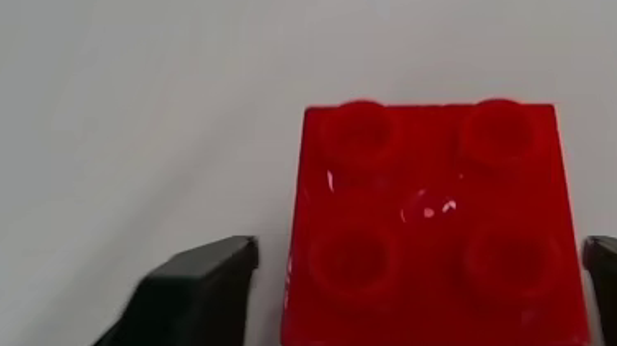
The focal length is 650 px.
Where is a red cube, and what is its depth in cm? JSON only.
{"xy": [435, 317], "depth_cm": 7.6}
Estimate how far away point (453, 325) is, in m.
0.075
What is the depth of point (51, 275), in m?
0.118
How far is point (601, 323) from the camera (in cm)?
9.4
